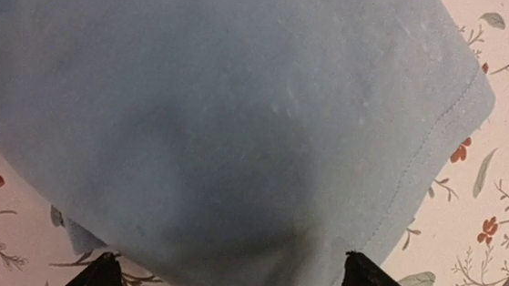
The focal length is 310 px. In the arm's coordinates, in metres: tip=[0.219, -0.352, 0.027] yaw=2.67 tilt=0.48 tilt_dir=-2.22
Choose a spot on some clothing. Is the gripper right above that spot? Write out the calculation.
Clothing: pixel (216, 82)
Where the gripper would land: (226, 244)
Offset right in the image ≈ -0.004 m
Offset up in the image ≈ 0.065 m
Image right, in the arm's axes = (cos(yaw), sin(yaw)) = (cos(2.67), sin(2.67)) = (-0.891, 0.454)
Image up, in the arm's axes = (-sin(yaw), cos(yaw)) = (-0.454, -0.891)
Move = offset right × image right + offset up × image up = -0.004 × (-0.891, 0.454) + 0.065 × (-0.454, -0.891) = (-0.026, -0.060) m
Goal = tip + move = (0.219, -0.352) + (-0.026, -0.060) = (0.193, -0.412) m
Length of the move = √((-0.026)² + (-0.060)²) = 0.065 m
Lined up (within 0.02 m)? 0.065 ≥ 0.02, so no
